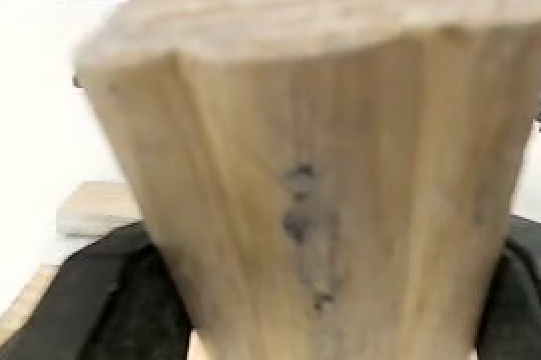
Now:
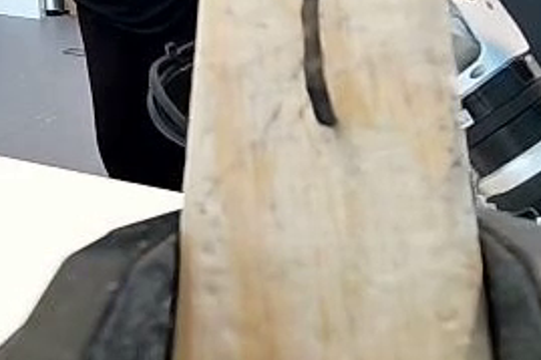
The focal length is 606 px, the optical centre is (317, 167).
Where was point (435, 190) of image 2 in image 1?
moved
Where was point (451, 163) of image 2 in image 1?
moved
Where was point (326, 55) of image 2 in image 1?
moved
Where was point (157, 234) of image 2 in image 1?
on the gripper
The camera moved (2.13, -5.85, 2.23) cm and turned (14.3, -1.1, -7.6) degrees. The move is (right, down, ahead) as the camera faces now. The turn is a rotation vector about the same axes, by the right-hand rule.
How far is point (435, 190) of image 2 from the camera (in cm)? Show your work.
Same point in image 1: it moved, so can't triangulate
Depth by eye ≈ 7.8 cm
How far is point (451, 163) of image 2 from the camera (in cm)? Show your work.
Same point in image 1: it moved, so can't triangulate
Depth by eye ≈ 7.9 cm
